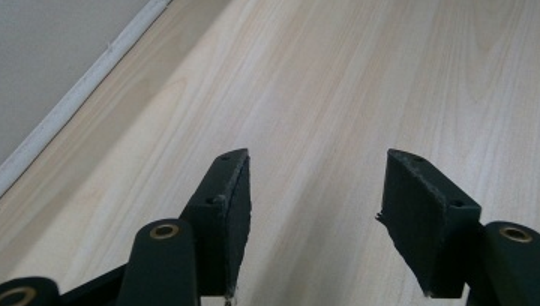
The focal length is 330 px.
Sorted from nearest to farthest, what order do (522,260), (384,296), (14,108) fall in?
(522,260), (384,296), (14,108)

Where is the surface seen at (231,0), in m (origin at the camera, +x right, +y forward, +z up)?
(-0.027, 0.232, 0.108)

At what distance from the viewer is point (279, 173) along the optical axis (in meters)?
0.175

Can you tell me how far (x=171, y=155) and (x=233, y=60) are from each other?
0.237 feet

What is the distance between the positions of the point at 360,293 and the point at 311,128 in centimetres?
8.9

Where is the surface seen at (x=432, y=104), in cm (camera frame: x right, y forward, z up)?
(9.7, 18.8, 2.9)

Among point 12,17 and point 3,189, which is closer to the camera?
point 12,17

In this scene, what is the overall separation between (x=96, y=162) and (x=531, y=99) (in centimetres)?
25.5

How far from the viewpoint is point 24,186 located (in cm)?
17.8

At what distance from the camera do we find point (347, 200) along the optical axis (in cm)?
16.6

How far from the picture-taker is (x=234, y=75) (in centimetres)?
20.3

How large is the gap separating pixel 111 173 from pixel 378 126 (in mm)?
149

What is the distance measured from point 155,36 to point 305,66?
10.2 centimetres

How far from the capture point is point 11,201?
0.175m

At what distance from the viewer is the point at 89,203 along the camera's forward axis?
6.80 inches

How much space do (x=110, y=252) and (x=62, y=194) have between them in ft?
0.142

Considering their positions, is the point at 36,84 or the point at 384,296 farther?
the point at 36,84

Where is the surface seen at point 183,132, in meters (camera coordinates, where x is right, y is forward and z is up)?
(-0.049, 0.188, 0.012)

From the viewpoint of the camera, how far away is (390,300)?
0.145m

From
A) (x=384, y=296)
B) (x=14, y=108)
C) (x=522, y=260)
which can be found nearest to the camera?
(x=522, y=260)

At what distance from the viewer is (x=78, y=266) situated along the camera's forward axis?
0.524 ft

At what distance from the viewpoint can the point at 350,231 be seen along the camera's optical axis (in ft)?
0.523

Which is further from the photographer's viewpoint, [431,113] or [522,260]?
[431,113]
